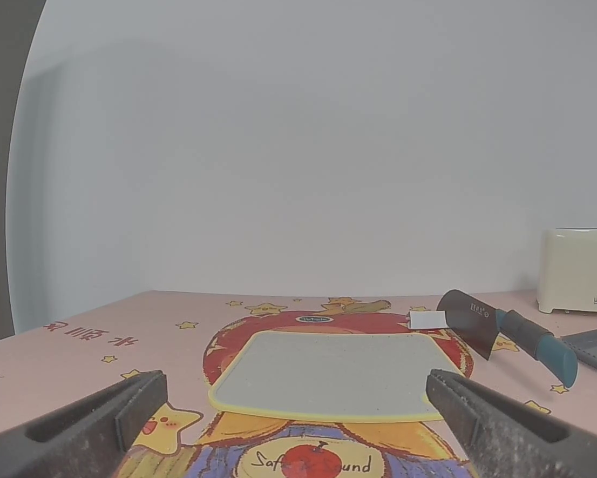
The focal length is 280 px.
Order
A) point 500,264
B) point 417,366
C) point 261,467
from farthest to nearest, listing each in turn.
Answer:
1. point 500,264
2. point 417,366
3. point 261,467

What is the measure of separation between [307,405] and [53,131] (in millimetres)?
1069

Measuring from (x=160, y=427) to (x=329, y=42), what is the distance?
0.821 meters

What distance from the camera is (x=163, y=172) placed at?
66.8 centimetres

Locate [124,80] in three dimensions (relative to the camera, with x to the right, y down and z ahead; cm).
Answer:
(-51.4, -47.5, 67.7)

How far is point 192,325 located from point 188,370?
0.156m

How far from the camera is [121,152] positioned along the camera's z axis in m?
0.677

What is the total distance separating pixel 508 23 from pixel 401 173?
0.630m

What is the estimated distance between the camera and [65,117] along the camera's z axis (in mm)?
693

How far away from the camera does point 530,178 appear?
602mm

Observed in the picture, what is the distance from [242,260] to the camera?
65.8 cm

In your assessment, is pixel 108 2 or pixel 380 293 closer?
pixel 380 293

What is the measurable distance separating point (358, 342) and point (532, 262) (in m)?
0.582

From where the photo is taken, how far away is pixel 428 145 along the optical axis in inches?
24.52

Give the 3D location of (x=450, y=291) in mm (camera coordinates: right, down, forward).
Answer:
(234, 81, 396)

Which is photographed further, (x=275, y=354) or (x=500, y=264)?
(x=500, y=264)

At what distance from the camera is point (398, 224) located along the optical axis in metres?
0.630

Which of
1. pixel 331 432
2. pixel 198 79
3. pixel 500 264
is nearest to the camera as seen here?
pixel 331 432

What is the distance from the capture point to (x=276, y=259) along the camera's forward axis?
65.2cm

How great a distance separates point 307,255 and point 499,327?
17.14 inches

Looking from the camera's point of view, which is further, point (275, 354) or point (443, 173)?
point (443, 173)

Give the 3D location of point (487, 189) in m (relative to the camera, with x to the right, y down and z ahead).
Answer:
(0.469, -0.121, 0.612)

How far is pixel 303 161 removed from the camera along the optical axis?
2.114ft
